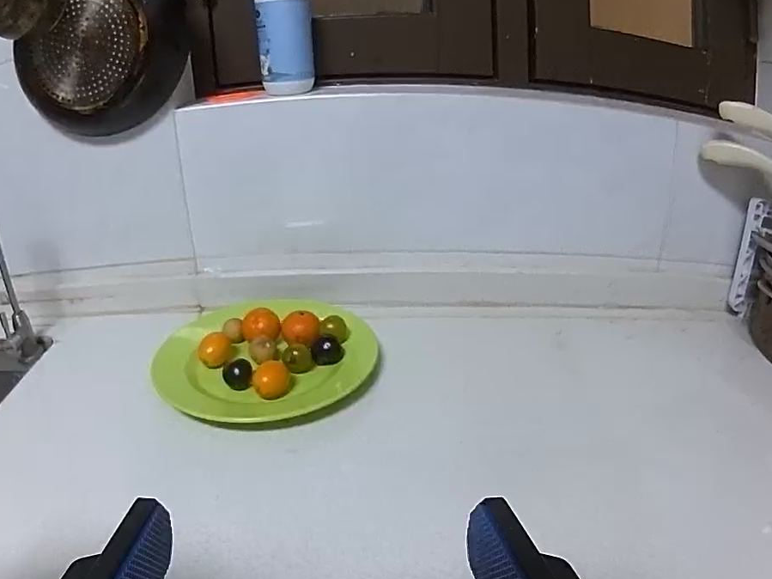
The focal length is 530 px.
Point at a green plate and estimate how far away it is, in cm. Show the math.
Pixel: (194, 388)
Opposite edges: (151, 377), (378, 345)
Size in pixels = √((378 - 151)² + (377 - 345)²) = 229 px
Actual size ≈ 21.9 cm
Depth = focal length · actual size / size in pixels = 530 · 21.9 / 229 = 50.7 cm
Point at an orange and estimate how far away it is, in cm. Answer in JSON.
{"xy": [270, 377], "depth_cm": 45.7}
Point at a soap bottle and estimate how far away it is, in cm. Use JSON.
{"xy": [280, 1], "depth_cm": 45.8}
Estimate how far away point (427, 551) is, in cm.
32.1
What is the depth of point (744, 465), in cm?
34.1
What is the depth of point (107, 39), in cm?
44.6
